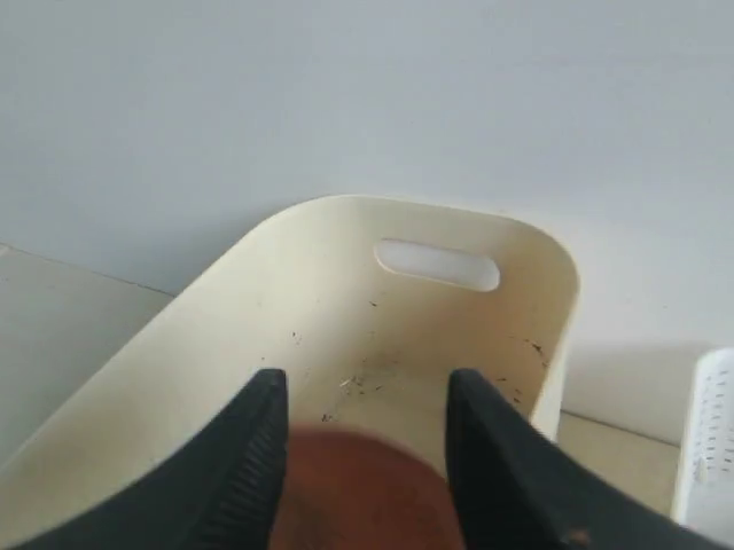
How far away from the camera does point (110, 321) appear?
50.0 centimetres

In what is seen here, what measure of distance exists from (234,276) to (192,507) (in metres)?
0.24

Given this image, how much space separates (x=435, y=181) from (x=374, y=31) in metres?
0.08

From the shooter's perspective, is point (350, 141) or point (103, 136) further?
point (103, 136)

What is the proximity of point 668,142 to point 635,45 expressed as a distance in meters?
0.04

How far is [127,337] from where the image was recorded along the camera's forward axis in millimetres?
478

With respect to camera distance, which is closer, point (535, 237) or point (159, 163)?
point (535, 237)

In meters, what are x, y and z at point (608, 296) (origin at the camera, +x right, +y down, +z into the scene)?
(0.122, 0.021, 0.284)

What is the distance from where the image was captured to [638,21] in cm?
20.4

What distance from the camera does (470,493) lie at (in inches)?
3.91

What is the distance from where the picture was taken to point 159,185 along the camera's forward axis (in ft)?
1.32

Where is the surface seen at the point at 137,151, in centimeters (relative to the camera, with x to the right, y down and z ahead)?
(-15.6, -7.0, 39.1)

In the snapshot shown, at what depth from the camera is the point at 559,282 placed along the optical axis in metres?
0.26

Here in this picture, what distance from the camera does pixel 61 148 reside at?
1.418 feet

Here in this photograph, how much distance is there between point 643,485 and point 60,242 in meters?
0.52

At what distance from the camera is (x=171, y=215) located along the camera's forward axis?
423mm

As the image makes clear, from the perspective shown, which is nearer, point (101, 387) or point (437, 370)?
point (101, 387)

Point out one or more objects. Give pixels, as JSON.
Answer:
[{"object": "brown plate", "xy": [354, 493]}]
